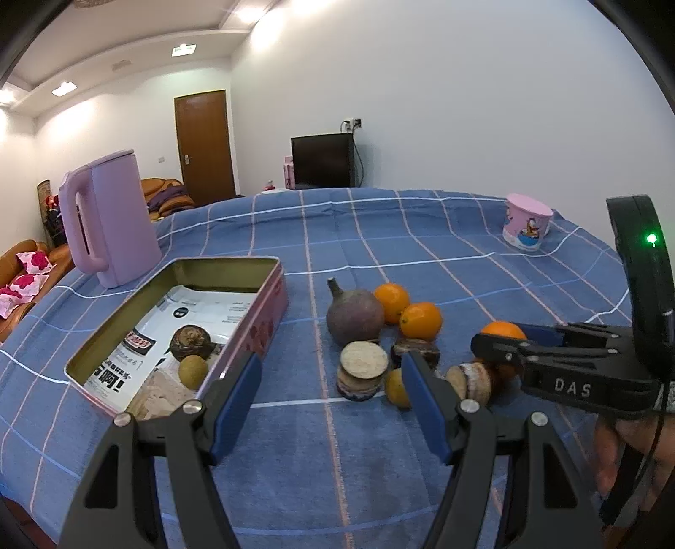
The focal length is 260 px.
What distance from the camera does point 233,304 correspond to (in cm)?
26.9

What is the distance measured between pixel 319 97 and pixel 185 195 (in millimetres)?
2254

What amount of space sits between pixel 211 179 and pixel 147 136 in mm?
1418

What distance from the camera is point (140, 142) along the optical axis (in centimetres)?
268.4

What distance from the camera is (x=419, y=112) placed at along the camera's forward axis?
1106 millimetres

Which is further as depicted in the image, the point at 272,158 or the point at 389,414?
the point at 272,158

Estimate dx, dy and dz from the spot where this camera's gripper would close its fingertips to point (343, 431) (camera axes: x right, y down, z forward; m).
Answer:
(0.008, 0.057, 0.017)

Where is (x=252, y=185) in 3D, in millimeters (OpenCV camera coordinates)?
(-1174, -1557, 3557)

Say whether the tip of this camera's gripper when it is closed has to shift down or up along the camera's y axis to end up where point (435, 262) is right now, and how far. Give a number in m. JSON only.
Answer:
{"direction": "up", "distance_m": 0.071}

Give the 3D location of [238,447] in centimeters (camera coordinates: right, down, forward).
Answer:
(-5.9, 10.2, 13.7)

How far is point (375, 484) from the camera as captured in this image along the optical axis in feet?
0.377

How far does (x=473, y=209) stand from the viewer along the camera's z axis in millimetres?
447

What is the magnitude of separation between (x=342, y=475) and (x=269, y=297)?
15.2 cm

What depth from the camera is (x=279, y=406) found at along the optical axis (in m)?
0.165

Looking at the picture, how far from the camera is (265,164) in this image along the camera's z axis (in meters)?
2.952

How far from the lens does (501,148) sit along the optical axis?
0.833 metres

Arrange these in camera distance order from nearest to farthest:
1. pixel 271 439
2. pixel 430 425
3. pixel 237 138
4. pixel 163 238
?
pixel 430 425 < pixel 271 439 < pixel 163 238 < pixel 237 138

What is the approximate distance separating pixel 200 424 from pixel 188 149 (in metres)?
4.524

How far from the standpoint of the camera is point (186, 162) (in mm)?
3338

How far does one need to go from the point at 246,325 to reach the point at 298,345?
0.055m

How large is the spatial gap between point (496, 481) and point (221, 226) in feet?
1.650

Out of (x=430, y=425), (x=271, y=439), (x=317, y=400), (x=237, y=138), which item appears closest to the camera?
(x=430, y=425)

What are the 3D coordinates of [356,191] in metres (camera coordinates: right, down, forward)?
(0.049, -0.181, 0.456)

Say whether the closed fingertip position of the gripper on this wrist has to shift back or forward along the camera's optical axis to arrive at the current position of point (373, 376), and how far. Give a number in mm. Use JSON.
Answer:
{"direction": "forward", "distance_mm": 25}

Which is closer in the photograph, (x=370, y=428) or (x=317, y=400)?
(x=370, y=428)

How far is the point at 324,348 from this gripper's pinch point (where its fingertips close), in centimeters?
8.5
